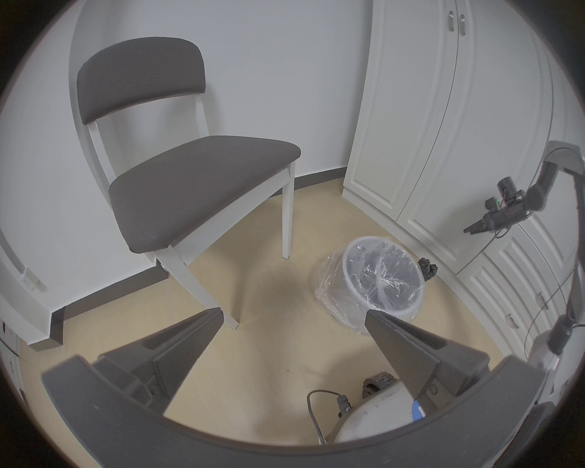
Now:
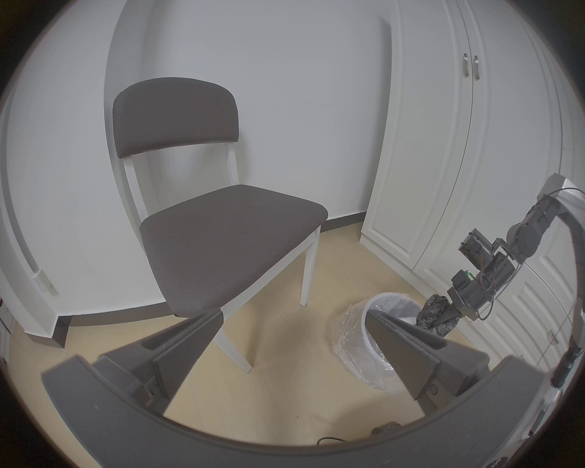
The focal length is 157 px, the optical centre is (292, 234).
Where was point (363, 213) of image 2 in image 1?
[345, 167]
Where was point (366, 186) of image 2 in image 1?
[348, 140]
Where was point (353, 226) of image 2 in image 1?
[335, 181]
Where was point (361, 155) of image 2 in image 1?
[341, 106]
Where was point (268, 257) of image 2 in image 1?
[231, 186]
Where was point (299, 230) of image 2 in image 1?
[267, 163]
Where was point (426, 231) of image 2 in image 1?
[408, 181]
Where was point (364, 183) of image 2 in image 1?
[346, 136]
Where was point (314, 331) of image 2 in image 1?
[298, 281]
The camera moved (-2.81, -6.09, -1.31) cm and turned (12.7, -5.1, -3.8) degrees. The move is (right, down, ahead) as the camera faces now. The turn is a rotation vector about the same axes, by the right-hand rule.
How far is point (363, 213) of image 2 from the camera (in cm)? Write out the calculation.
Same point in image 1: (345, 167)
Lens distortion: small
Without the rotation = (345, 167) rotated by (-12.7, 5.1, 3.8) degrees = (360, 207)
Disparity in y = 207 - 213 = -6 px, too small to triangulate
Depth ≈ 123.0 cm
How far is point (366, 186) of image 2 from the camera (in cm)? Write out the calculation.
Same point in image 1: (348, 140)
Lens distortion: too large to triangulate
Depth ≈ 108.6 cm
